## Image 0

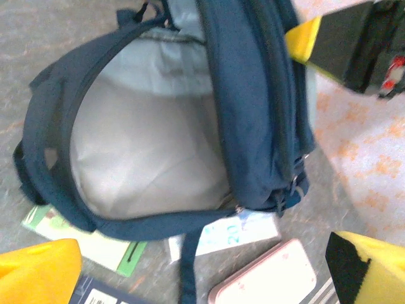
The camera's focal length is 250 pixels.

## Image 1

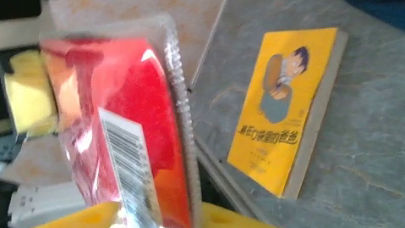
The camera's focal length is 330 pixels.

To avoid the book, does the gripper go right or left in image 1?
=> left
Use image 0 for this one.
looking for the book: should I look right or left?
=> left
